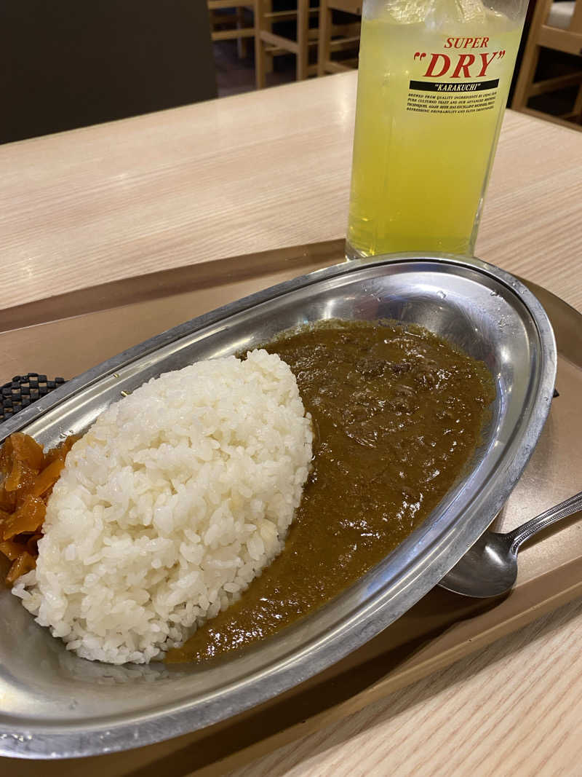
How long does the black label strip at (454,85) measure from end to end?
[1] 3.8 cm
[2] 8.1 cm
[3] 17.4 cm
[4] 1.8 cm
[1] 3.8 cm
What's the end-to-end length of the yellow drink at (427,128)?
[1] 54.3 cm
[2] 11.4 cm
[3] 118.4 cm
[4] 24.9 cm
[2] 11.4 cm
Can you estimate how wide the curry sauce at (359,464) actually is?
[1] 36.1 cm
[2] 22.8 cm
[3] 9.1 cm
[4] 14.4 cm
[3] 9.1 cm
Teleop here, how wide is the yellow drink at (427,128) so I can set the jaws?
[1] 6.4 cm
[2] 3.2 cm
[3] 12.8 cm
[4] 1.6 cm
[1] 6.4 cm
Which is further off, the yellow drink at (427,128) or the curry sauce at (359,464)?
[1] the yellow drink
[2] the curry sauce
[1] the yellow drink
Find which of the black label strip at (454,85) and the mound of steamed rice at (171,507) lies farther from the camera.
[1] the mound of steamed rice
[2] the black label strip
[2] the black label strip
